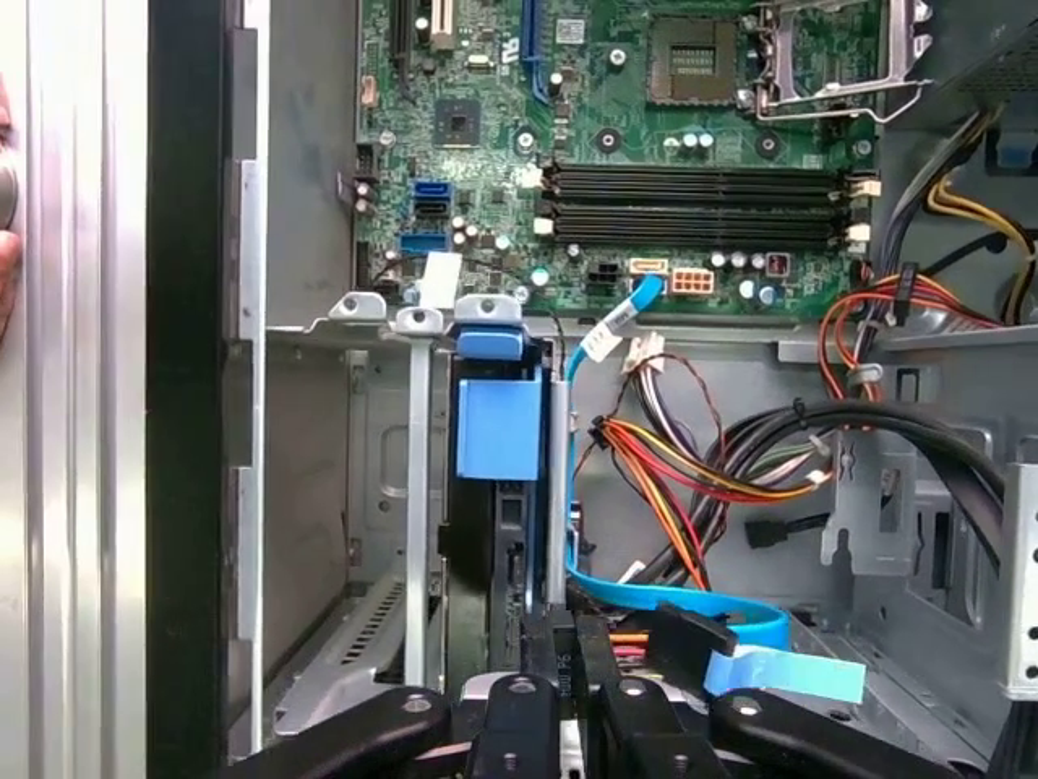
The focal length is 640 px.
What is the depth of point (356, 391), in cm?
32.6
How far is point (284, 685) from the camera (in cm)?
20.1
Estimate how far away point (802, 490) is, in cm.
25.1
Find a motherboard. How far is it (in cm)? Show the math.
Position in the image: (581, 146)
Edges: (357, 149), (872, 160)
Apparent size = sqrt((872 - 357)**2 + (160 - 149)**2) = 515 px
Actual size ~ 24.3 cm
Depth = focal length * actual size / apparent size = 640 * 24.3 / 515 = 30.2 cm
